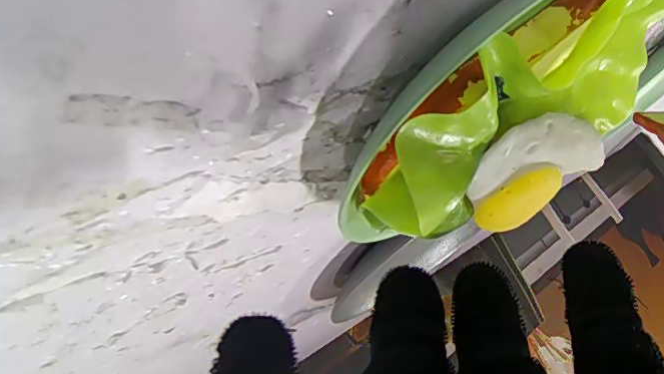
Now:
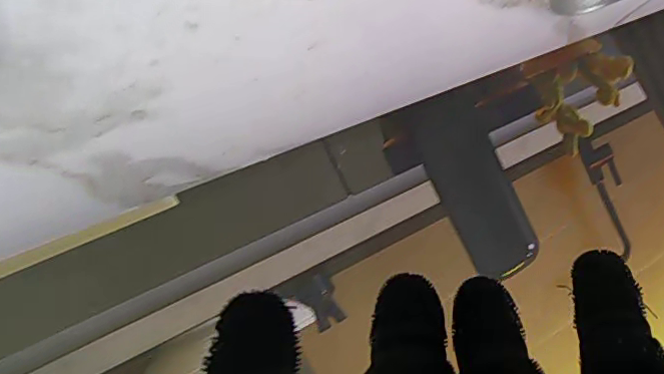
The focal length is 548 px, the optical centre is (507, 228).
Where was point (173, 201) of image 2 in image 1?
out of view
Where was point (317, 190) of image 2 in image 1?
out of view
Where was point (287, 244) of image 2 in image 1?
out of view
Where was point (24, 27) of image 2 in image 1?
out of view
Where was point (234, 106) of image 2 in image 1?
out of view
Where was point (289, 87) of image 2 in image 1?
out of view
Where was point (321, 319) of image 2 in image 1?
out of view
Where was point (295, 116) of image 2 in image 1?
out of view
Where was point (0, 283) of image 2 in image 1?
out of view
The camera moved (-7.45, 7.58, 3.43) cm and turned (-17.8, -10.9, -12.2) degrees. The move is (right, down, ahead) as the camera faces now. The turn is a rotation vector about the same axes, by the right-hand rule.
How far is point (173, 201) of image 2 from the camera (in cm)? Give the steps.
In image 1: out of view, so can't triangulate
Estimated depth ≈ 45.7 cm
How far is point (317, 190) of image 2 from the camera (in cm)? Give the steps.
In image 1: out of view, so can't triangulate
Estimated depth ≈ 52.7 cm
